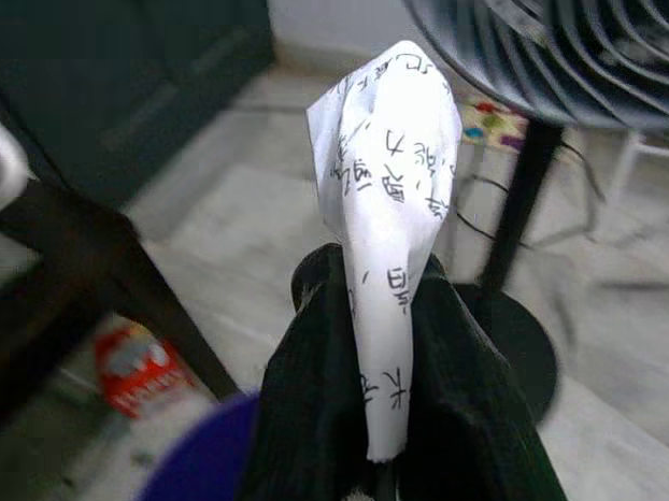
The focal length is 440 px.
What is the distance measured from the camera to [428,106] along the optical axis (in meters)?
0.07

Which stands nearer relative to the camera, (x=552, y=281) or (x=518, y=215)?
(x=518, y=215)

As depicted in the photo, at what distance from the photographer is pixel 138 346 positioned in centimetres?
67.9

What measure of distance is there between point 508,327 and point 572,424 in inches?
6.66

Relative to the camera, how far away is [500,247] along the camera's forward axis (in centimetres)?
52.1

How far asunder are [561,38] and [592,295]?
0.70 meters

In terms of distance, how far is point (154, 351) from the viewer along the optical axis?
26.52 inches

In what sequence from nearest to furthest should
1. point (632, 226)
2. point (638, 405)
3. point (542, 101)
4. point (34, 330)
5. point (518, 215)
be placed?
point (542, 101)
point (34, 330)
point (518, 215)
point (638, 405)
point (632, 226)

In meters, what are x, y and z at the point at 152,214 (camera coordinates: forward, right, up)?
(0.982, -0.411, 0.081)

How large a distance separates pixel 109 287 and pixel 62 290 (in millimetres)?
43

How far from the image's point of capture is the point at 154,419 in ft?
2.39

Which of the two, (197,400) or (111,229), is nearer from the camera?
(111,229)

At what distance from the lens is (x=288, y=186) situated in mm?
1000

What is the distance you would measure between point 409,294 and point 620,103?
22.9cm

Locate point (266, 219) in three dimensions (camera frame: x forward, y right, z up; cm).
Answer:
(94.5, -14.8, 6.7)

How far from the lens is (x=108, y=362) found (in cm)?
67.6

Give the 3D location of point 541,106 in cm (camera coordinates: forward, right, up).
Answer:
(24.2, 11.6, 8.1)

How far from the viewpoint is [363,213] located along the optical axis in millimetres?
61

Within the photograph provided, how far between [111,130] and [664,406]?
1.11 meters

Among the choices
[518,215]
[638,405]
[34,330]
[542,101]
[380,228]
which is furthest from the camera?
[638,405]

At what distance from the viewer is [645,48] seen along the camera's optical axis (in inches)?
8.09

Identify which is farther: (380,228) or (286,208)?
(286,208)

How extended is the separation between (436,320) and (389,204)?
18 mm
